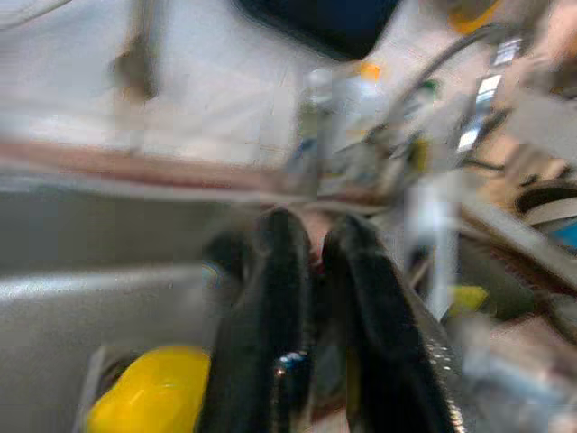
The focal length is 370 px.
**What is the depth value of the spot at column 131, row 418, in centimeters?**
32.7

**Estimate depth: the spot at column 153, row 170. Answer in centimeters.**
47.6

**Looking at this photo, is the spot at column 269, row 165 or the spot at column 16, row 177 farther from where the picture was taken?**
spot at column 269, row 165

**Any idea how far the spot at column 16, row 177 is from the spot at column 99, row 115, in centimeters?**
12.4

